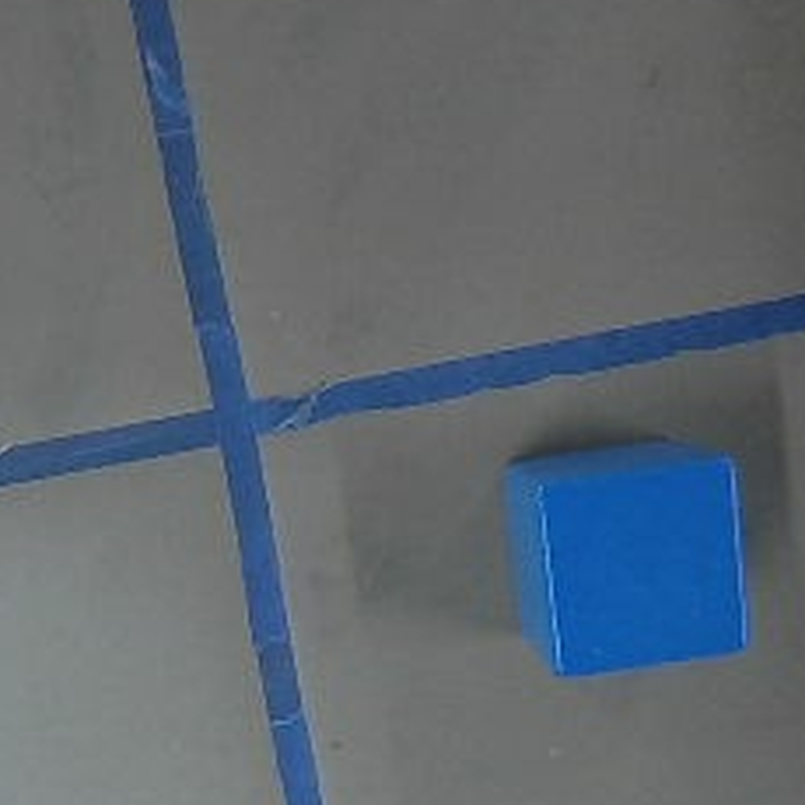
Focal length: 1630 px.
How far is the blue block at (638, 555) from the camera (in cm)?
39.3
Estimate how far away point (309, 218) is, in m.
0.423
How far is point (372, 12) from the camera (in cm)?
41.3
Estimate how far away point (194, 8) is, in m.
0.412
